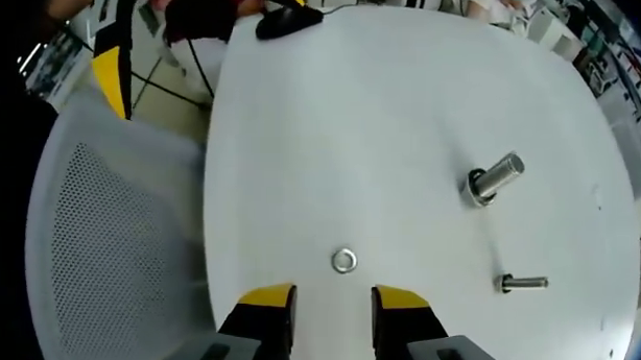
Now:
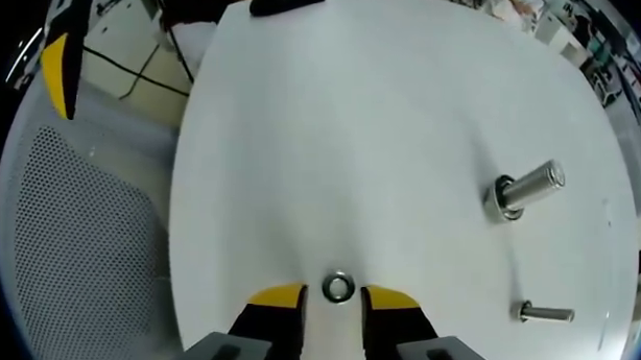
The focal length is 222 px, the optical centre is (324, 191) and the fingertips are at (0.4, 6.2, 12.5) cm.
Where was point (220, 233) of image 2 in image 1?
[244, 231]
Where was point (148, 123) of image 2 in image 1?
[176, 139]
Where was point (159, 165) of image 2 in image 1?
[187, 176]
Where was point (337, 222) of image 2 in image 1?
[337, 218]
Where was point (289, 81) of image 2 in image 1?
[296, 102]
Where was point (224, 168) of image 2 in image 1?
[248, 177]
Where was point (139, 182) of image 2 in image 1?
[169, 191]
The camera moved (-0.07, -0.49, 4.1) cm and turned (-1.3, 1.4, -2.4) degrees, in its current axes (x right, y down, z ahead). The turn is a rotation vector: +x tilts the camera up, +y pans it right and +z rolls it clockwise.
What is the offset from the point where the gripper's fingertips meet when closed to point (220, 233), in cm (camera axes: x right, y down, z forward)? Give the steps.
Same point in image 1: (244, 231)
Lens distortion: too large to triangulate
Depth ≈ 13.3 cm
Right of the camera ≈ -6.8 cm
Down from the camera ≈ 2.8 cm
Offset = (right, down, depth) - fingertips = (-6.8, 2.8, 13.3) - (0.4, 6.2, 12.5) = (-7.2, -3.4, 0.8) cm
Between the fingers? no
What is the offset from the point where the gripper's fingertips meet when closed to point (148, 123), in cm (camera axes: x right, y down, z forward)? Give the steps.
Same point in image 1: (176, 139)
Lens distortion: too large to triangulate
Depth ≈ 14.6 cm
Right of the camera ≈ -15.7 cm
Down from the camera ≈ -6.1 cm
Offset = (right, down, depth) - fingertips = (-15.7, -6.1, 14.6) - (0.4, 6.2, 12.5) = (-16.1, -12.3, 2.1) cm
Between the fingers? no
